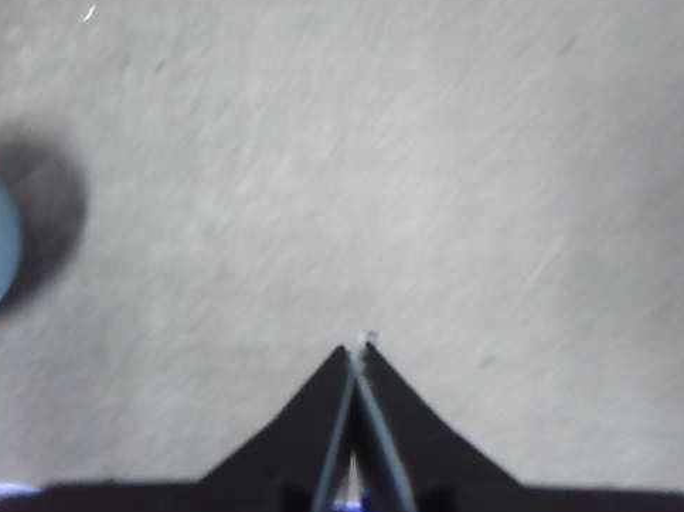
Input: what is distance of pixel (601,197) to the camera
(A) 0.33 meters
(B) 0.23 meters
Output: A
Input: Which would the camera see as farther away: pixel (322,314) or pixel (344,434)?
(A) pixel (322,314)
(B) pixel (344,434)
Output: A
Input: What depth would a depth sensor at the camera report for pixel (618,311)?
(A) 0.76 meters
(B) 0.20 meters
(C) 0.49 meters
(D) 0.32 meters
Output: D
Input: Estimate how far from the lens pixel (319,23) is.
(A) 0.76 meters
(B) 1.50 meters
(C) 0.39 meters
(D) 0.20 meters
Output: C
Input: Estimate depth: pixel (149,335).
(A) 0.60 meters
(B) 0.35 meters
Output: B
Input: Find the depth of pixel (616,58).
(A) 1.05 meters
(B) 0.60 meters
(C) 0.35 meters
Output: C
